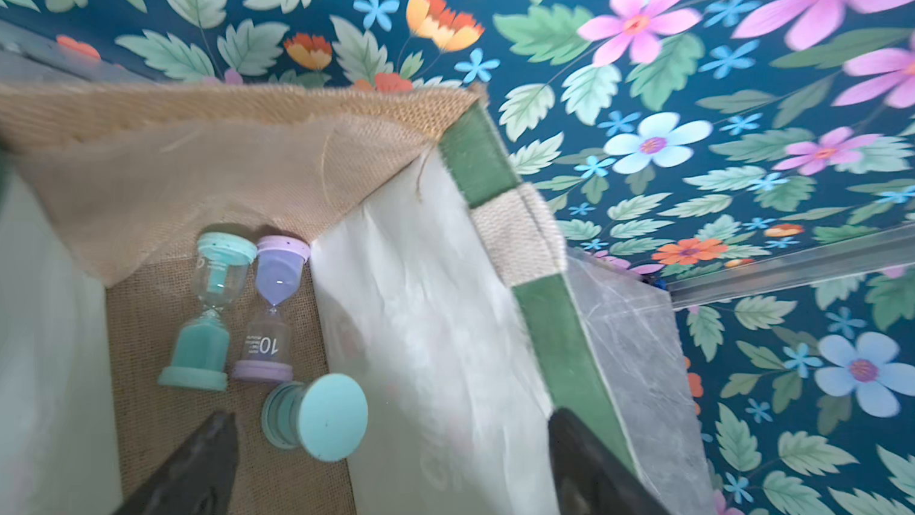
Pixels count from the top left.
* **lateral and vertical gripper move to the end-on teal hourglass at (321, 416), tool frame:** left 4.6 cm; down 12.2 cm
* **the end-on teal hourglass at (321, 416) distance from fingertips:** 16.1 cm
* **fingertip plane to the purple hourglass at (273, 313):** 17.6 cm
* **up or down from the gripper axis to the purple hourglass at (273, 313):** down
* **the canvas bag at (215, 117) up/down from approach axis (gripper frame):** up 4.9 cm
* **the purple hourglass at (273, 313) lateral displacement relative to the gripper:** left 9.8 cm
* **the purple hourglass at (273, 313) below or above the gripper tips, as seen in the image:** above
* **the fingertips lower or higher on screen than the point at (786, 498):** higher
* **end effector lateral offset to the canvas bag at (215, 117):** left 6.4 cm
